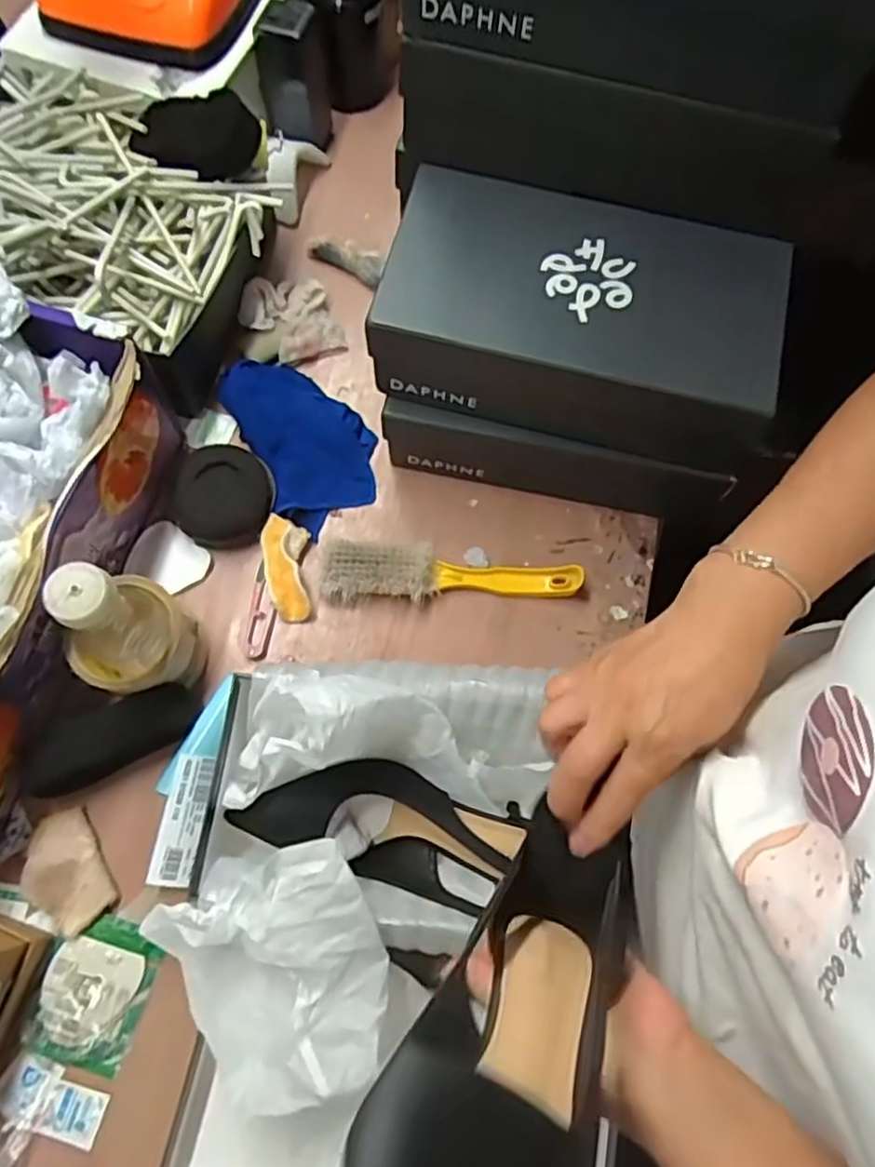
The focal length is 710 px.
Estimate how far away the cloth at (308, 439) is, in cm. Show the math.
Opposite edges: (231, 366), (318, 538)
True size across the view ≈ 18.4 cm
Size in pixels = √((318 − 231)² + (538 − 366)²) = 193 px
Depth = focal length × true size ÷ size in pixels = 710 × 18.4 ÷ 193 = 67.7 cm
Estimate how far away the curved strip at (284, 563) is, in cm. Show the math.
Opposite edges: (284, 518), (289, 624)
True size across the view ≈ 9.3 cm
Size in pixels = √((289 − 284)² + (624 − 518)²) = 106 px
Depth = focal length × true size ÷ size in pixels = 710 × 9.3 ÷ 106 = 62.3 cm
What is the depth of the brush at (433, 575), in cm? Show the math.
Opposite edges: (319, 570), (584, 570)
True size across the view ≈ 23.8 cm
Size in pixels = 584 − 319 = 265 px
Depth = focal length × true size ÷ size in pixels = 710 × 23.8 ÷ 265 = 63.8 cm
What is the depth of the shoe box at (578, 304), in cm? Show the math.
Opposite edges: (379, 282), (780, 368)
True size across the view ≈ 32.5 cm
Size in pixels = √((780 − 379)² + (368 − 282)²) = 410 px
Depth = focal length × true size ÷ size in pixels = 710 × 32.5 ÷ 410 = 56.3 cm
